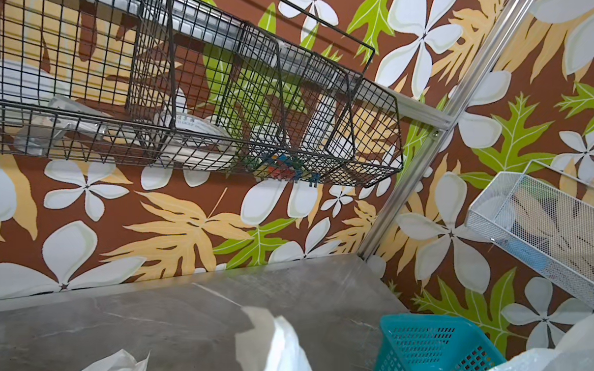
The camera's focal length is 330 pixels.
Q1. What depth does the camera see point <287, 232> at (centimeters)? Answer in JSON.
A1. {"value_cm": 71.8}

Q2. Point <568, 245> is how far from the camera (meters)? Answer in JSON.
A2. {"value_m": 0.634}

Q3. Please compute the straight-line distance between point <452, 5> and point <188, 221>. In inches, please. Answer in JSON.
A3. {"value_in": 23.2}

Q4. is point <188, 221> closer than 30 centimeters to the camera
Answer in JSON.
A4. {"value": false}

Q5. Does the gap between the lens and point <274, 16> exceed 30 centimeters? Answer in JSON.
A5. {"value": true}

